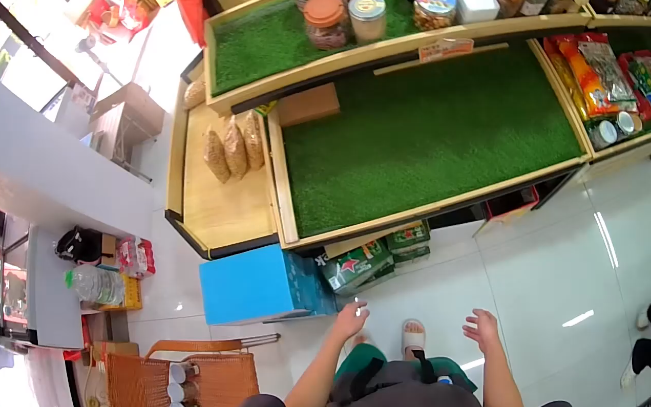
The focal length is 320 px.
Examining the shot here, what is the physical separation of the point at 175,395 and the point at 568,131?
77.79 inches

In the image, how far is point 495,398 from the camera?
0.435m

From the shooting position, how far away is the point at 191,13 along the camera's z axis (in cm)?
72.1

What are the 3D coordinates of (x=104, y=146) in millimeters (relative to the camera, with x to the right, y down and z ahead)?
(-1613, -385, 1842)

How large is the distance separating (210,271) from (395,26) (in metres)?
0.994

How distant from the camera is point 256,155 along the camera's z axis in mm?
1170

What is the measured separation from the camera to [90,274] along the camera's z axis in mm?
1521

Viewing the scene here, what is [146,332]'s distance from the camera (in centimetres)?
185.0

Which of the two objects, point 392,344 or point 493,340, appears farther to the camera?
point 392,344

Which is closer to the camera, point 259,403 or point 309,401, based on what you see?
point 259,403

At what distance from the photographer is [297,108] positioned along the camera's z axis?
1138mm

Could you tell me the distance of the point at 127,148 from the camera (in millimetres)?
2457

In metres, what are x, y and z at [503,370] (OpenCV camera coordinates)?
(0.349, 0.345, 0.496)

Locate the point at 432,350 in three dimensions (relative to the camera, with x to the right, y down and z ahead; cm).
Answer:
(55.8, 79.7, 149.2)

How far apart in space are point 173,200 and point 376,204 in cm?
88.7

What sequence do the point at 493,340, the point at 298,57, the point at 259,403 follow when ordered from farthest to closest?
the point at 298,57
the point at 493,340
the point at 259,403

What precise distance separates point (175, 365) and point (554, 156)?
171.2cm

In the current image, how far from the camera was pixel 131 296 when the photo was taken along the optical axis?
178.5 cm

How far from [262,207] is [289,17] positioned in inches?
28.06

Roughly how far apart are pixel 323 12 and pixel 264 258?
30.85 inches

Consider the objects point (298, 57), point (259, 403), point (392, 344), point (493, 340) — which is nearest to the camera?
point (259, 403)

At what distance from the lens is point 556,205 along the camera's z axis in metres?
1.424

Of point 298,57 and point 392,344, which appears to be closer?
point 298,57
